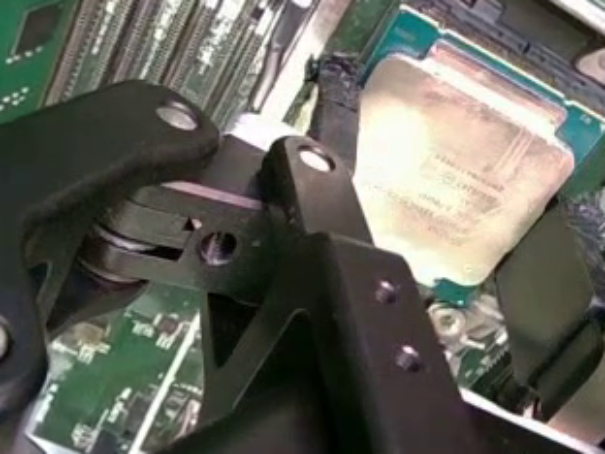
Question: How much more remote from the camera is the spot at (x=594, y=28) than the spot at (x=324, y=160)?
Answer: about 2.0 centimeters

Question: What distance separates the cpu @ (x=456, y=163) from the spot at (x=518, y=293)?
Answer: about 2.8 centimeters

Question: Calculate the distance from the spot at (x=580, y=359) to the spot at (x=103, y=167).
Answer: about 7.9 centimeters

